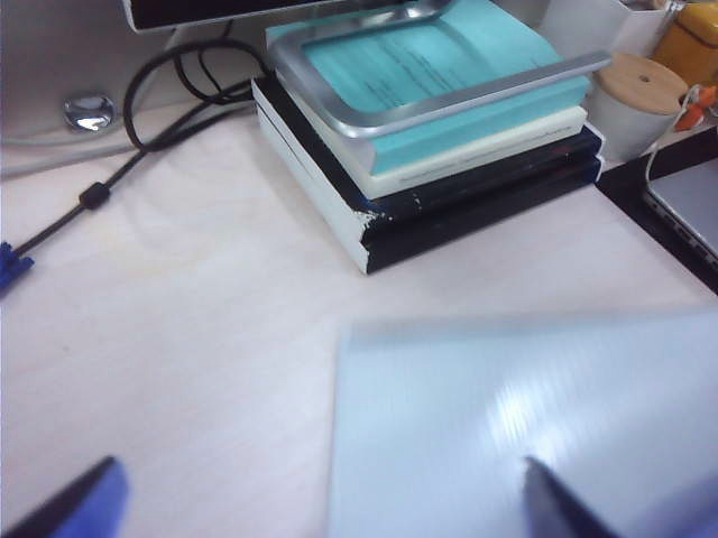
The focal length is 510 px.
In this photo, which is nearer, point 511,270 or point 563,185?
point 511,270

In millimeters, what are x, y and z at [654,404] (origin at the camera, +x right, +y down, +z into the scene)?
(219, 103, 393)

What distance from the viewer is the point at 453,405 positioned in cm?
36.6

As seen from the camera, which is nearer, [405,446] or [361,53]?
[405,446]

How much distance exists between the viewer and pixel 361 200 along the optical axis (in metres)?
0.412

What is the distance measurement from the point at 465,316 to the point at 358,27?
28.2cm

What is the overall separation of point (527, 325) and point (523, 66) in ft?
0.806

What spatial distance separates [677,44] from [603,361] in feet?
1.281

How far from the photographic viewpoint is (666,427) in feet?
1.252

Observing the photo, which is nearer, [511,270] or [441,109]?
[441,109]

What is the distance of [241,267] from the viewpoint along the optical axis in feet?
1.358

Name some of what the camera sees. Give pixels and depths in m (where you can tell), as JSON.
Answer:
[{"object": "teal book cover", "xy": [432, 70], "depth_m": 0.454}, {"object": "black cable", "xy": [95, 196]}, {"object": "pale table", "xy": [181, 337], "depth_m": 0.368}]

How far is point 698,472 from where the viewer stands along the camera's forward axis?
36.3 cm

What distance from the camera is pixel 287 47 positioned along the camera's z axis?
43.2 centimetres

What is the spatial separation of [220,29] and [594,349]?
0.419 metres

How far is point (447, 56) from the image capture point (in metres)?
0.470

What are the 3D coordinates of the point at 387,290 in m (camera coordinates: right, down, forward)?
(0.016, 0.017, 0.419)

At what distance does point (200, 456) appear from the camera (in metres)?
0.321
